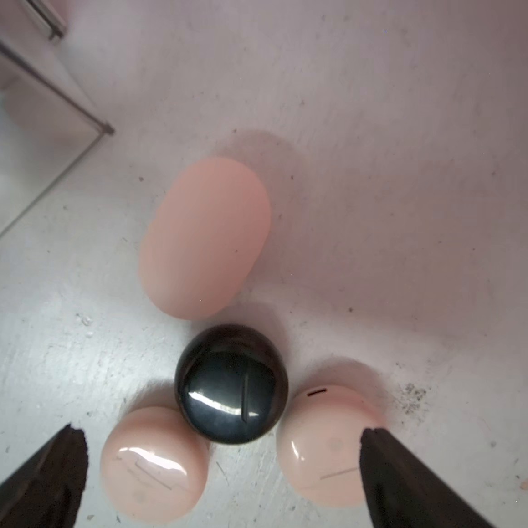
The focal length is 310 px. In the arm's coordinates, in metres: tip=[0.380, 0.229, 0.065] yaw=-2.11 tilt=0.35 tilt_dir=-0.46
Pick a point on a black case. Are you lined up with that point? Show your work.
Black case: at (232, 384)
Where the gripper would land: (234, 391)
Gap right in the picture: about -0.002 m
Gap up in the picture: about 0.003 m
Picture right, in the arm's axes = (cos(yaw), sin(yaw)) = (cos(-2.11), sin(-2.11)) = (-0.513, -0.858)
Picture up, in the arm's axes = (-sin(yaw), cos(yaw)) = (0.858, -0.513)
Move = gap right * picture right + gap up * picture up = -0.002 * (-0.513, -0.858) + 0.003 * (0.858, -0.513) = (0.004, 0.000) m
New position = tip + move = (0.380, 0.229) + (0.004, 0.000) = (0.384, 0.229) m
Length of the move = sqrt(0.004^2 + 0.000^2) = 0.004 m
Lined up (within 0.02 m)? 0.004 < 0.02, so yes
